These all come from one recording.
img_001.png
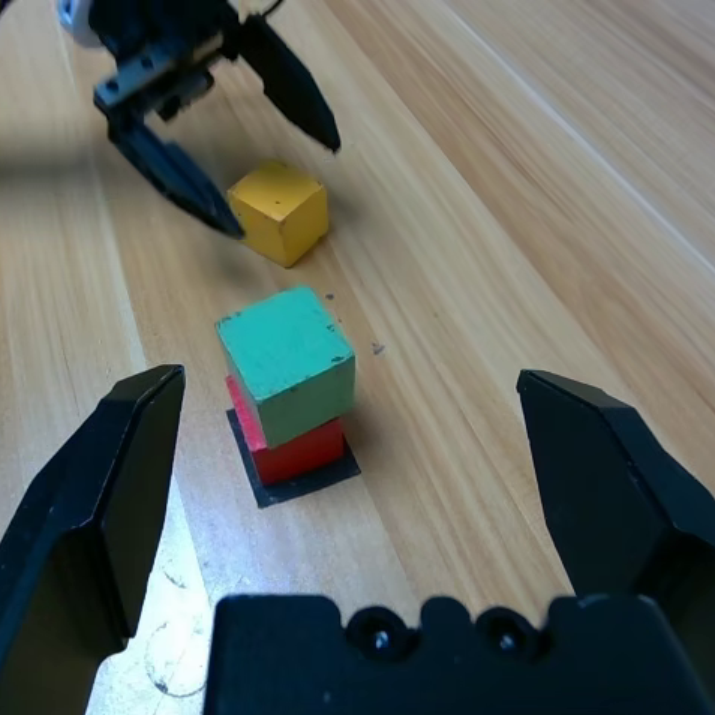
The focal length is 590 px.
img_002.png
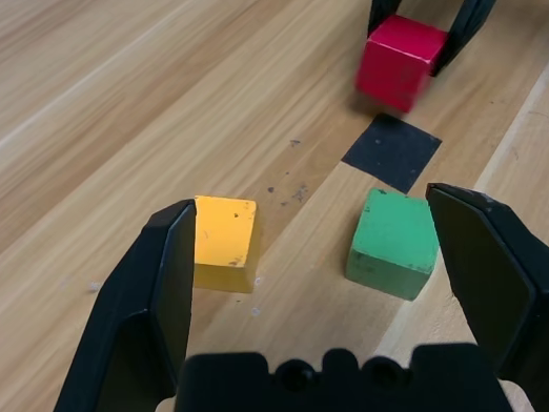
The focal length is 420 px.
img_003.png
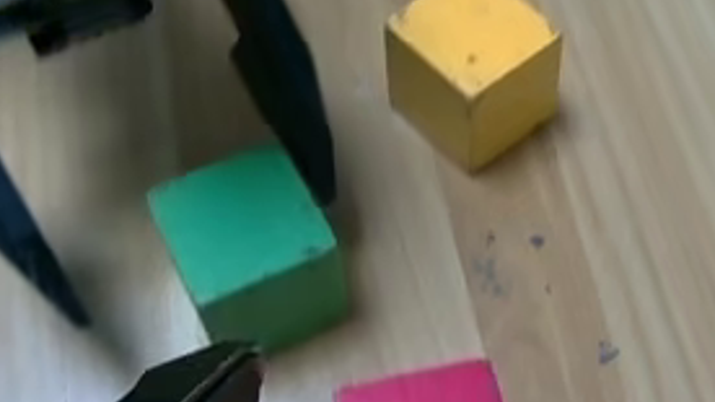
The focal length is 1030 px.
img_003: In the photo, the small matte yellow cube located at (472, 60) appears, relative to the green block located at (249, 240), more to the right.
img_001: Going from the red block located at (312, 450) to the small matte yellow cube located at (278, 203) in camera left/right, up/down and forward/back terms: 1.7 centimeters to the left, 12.3 centimeters up and 6.4 centimeters forward.
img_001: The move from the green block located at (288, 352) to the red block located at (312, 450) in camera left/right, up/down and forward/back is 0.9 centimeters to the right, 4.2 centimeters down and 4.1 centimeters forward.
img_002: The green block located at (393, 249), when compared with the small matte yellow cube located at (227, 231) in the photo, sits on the right.
